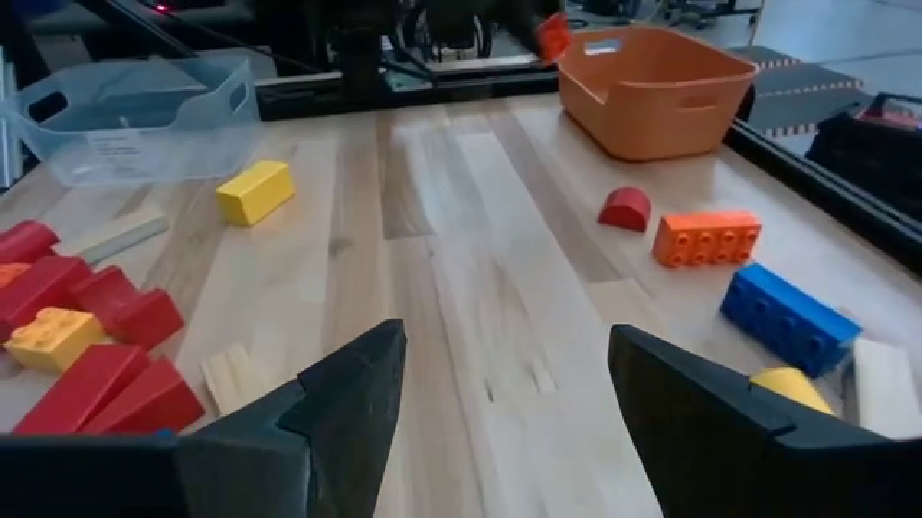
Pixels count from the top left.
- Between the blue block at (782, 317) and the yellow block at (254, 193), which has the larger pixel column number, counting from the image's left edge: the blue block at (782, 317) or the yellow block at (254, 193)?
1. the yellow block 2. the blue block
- 2
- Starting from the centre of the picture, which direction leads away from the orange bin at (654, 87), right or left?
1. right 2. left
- 2
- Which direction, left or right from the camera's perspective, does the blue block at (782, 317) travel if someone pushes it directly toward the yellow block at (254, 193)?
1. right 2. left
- 2
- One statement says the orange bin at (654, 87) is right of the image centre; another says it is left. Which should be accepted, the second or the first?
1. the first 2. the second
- 1
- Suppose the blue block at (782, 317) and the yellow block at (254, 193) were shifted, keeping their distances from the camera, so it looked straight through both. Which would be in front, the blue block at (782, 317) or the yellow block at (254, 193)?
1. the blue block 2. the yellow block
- 1
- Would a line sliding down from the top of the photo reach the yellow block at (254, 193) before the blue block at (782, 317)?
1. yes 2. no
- 1
